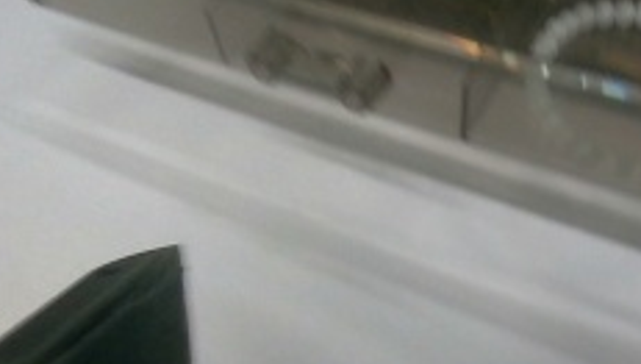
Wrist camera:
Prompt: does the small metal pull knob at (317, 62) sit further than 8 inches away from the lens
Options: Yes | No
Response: No

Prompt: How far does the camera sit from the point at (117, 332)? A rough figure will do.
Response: 3 inches

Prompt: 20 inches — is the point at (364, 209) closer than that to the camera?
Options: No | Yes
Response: Yes

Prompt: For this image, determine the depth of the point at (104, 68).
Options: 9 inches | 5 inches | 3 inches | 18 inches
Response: 9 inches

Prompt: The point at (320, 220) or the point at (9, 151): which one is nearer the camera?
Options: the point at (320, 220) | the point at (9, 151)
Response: the point at (320, 220)

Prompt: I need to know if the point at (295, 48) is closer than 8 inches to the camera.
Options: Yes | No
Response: Yes

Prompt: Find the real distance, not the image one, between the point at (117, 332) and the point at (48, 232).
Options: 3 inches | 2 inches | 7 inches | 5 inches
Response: 5 inches

